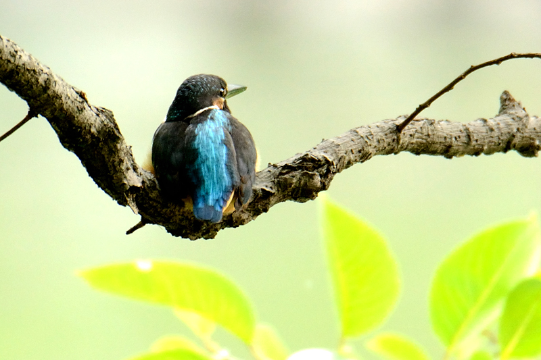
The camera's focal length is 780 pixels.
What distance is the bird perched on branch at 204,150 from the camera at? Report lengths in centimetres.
65.0 centimetres
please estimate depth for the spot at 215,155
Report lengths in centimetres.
65.0 centimetres
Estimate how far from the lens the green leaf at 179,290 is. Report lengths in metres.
0.417 metres
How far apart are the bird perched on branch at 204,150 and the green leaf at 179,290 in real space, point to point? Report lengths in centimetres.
24.8 centimetres
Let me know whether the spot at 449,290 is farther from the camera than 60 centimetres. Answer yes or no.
No
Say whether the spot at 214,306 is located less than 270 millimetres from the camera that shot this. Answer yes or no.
No
